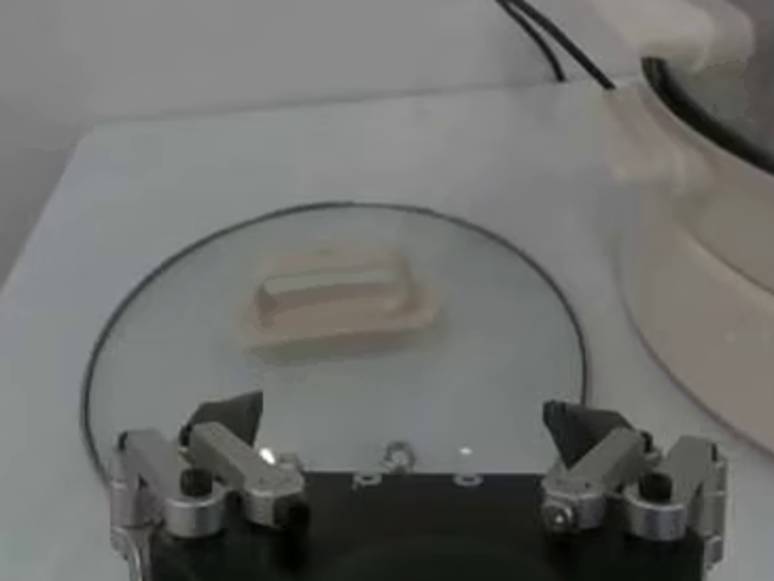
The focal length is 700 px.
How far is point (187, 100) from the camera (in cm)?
62.5
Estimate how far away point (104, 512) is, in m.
0.322
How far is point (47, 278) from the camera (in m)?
0.460
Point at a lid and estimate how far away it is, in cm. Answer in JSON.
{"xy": [367, 310], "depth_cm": 36.7}
